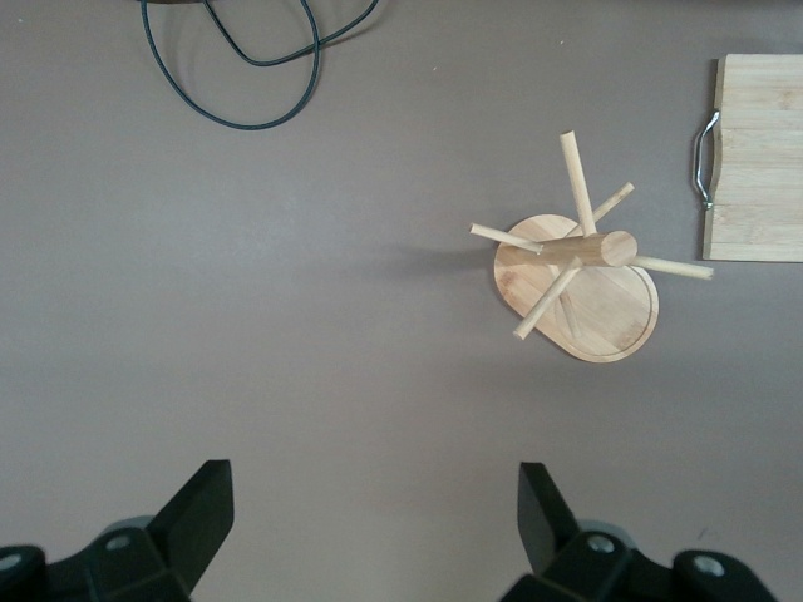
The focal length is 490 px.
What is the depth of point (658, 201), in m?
0.596
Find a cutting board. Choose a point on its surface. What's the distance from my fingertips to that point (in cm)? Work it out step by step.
Where the fingertips would meet: pixel (375, 490), depth ≈ 16.4 cm
Cutting board: pixel (754, 220), depth ≈ 57.8 cm
Forward = object depth - fingertip depth = 57.8 - 16.4 = 41.4 cm
Right of the fingertips ≈ 42.9 cm
Down from the fingertips ≈ -16.6 cm
Distance = √(forward² + right² + down²) = √(41.4² + 42.9² + (-16.6)²) = 61.9 cm
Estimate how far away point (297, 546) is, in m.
0.655
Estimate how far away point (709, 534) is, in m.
0.633
